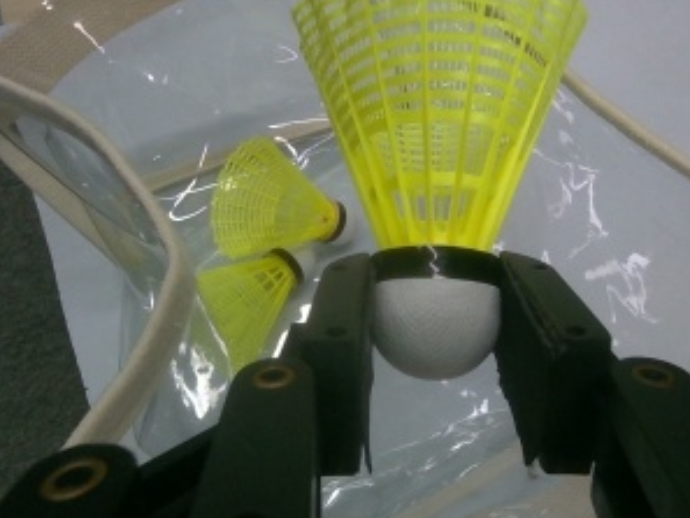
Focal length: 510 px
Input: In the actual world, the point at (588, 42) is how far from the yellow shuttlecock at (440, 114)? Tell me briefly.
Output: About 38.8 cm apart.
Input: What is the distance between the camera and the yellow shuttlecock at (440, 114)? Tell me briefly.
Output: I'd say 9.6 cm.
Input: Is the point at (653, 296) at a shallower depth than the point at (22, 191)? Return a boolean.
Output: true
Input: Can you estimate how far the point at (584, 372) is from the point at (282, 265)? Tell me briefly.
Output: Somewhere around 22.5 cm.
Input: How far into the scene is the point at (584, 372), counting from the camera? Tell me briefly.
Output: The camera is 7.2 cm from the point at (584, 372).
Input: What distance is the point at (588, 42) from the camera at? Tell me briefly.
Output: About 40.3 cm.
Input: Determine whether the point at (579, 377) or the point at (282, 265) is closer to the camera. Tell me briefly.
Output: The point at (579, 377) is in front.
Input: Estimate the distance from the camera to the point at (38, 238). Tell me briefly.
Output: The point at (38, 238) sits about 102.1 cm away.
